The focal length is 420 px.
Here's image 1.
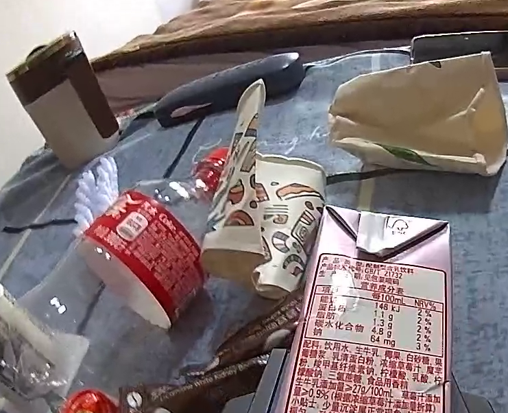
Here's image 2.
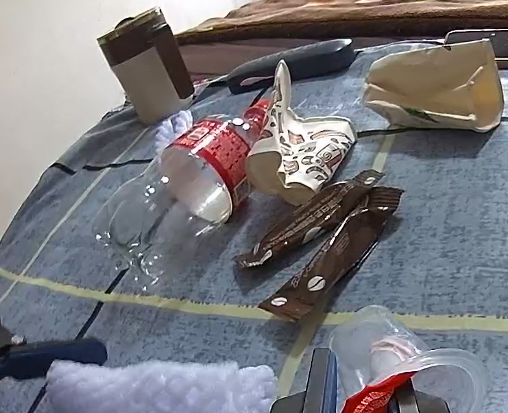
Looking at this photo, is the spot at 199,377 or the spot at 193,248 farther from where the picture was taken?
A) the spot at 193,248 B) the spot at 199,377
A)
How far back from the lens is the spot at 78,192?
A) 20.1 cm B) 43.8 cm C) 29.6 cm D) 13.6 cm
B)
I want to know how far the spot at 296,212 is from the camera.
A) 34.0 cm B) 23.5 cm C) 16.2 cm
B)
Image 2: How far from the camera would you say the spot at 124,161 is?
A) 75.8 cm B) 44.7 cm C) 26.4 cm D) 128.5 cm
B)
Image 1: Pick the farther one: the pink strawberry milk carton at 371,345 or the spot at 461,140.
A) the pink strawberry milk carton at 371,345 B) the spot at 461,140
B)
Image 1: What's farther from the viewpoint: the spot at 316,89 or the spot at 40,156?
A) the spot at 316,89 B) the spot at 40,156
B)
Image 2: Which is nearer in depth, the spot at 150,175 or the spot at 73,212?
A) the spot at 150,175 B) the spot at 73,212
A)
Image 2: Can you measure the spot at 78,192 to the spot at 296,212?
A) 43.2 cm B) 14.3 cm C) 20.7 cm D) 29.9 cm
D)
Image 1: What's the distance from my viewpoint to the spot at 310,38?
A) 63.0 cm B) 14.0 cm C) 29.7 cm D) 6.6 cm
A)
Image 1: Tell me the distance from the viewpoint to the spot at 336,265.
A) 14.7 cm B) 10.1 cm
B)
